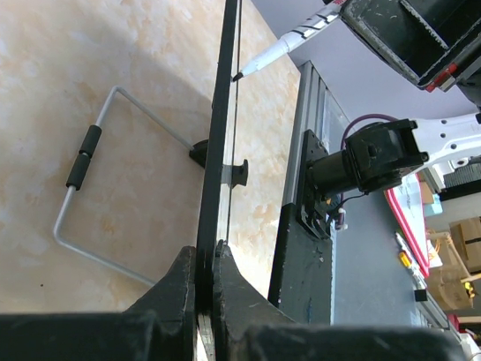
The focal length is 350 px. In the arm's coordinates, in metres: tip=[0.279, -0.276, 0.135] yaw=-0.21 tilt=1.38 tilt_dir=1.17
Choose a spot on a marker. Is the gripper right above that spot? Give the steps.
Marker: pixel (328, 14)
Where the gripper would land: (79, 293)
Error right in the image ≈ 0.038 m
Error up in the image ≈ 0.132 m
Image right, in the arm's axes = (cos(yaw), sin(yaw)) = (cos(-0.21), sin(-0.21)) = (0.978, -0.208)
Image up, in the arm's axes = (-sin(yaw), cos(yaw)) = (0.208, 0.978)
Move = error right * image right + error up * image up = 0.038 * (0.978, -0.208) + 0.132 * (0.208, 0.978) = (0.065, 0.121) m
New position = tip + move = (0.279, -0.276) + (0.065, 0.121) = (0.344, -0.155) m
Distance to move = sqrt(0.065^2 + 0.121^2) = 0.137 m
Lined up (within 0.02 m)? 0.137 >= 0.02, so no
